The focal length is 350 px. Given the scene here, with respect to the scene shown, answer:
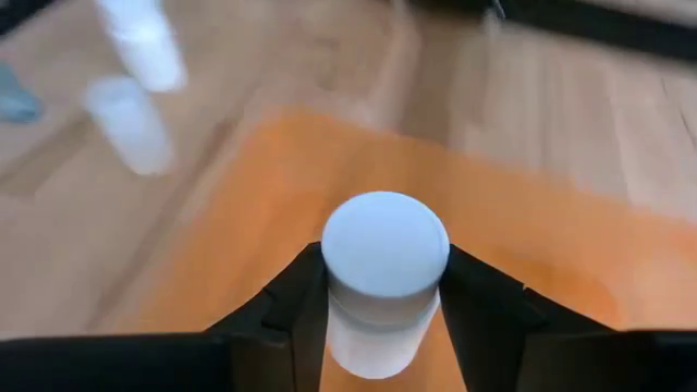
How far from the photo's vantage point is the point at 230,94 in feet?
0.979

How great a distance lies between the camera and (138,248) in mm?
216

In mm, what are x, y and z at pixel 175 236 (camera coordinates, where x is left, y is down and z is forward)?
(114, 25, 223)

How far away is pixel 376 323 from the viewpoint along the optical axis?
0.095 metres

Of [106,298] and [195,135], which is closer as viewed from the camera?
[106,298]

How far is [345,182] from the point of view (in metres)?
0.237

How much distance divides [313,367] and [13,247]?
0.773ft

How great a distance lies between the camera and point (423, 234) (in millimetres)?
96

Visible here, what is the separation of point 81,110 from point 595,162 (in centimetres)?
42.0

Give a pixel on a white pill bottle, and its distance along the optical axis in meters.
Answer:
(382, 277), 0.088 meters

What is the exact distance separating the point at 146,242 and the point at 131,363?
0.215 metres

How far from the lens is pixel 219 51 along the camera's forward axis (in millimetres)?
328

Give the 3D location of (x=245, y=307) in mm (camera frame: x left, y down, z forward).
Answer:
(20, 20, 65)

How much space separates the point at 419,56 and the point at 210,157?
227 mm

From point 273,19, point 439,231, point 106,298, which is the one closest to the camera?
point 439,231

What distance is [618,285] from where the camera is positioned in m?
0.230

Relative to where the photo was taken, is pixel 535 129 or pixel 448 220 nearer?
pixel 448 220

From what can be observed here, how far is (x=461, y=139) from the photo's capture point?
0.295 m
